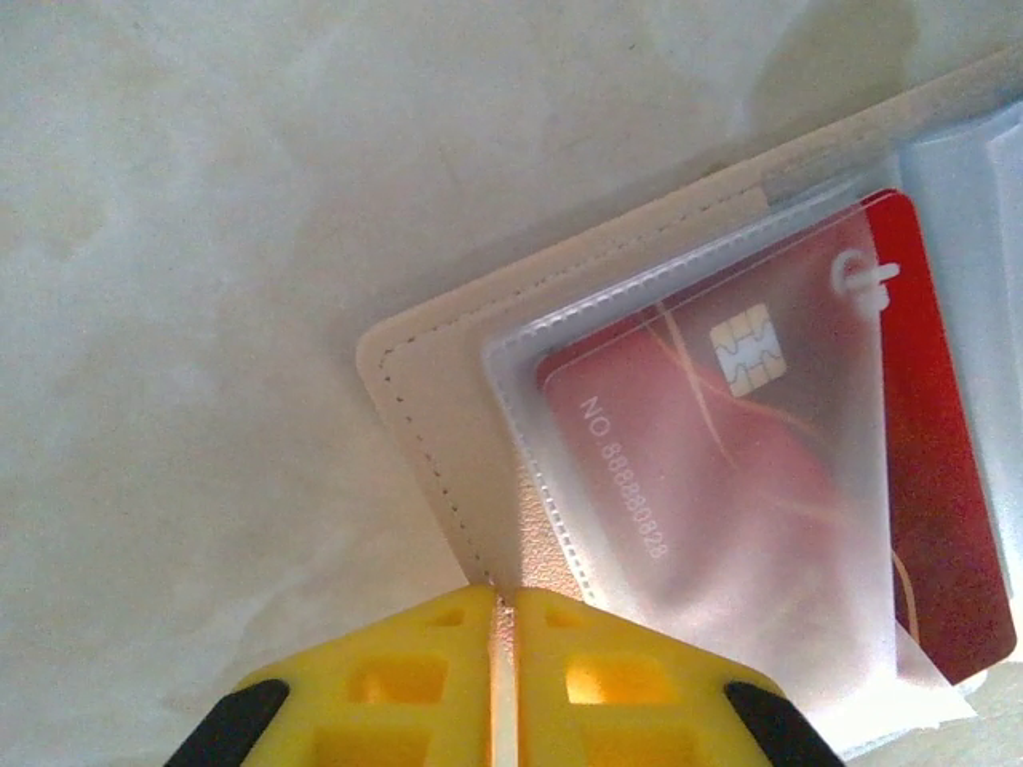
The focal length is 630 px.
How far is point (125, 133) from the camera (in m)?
0.073
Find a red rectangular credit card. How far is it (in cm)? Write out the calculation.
Pixel: (720, 384)
Edges: (622, 563), (965, 417)
Apparent span = √((965 - 622)² + (563 - 417)²) = 373 px
Physical span ≈ 5.5 cm
Distance = focal length · physical span / apparent span = 630 · 5.5 / 373 = 9.3 cm
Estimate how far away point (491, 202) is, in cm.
8.2
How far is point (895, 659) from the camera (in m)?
0.103
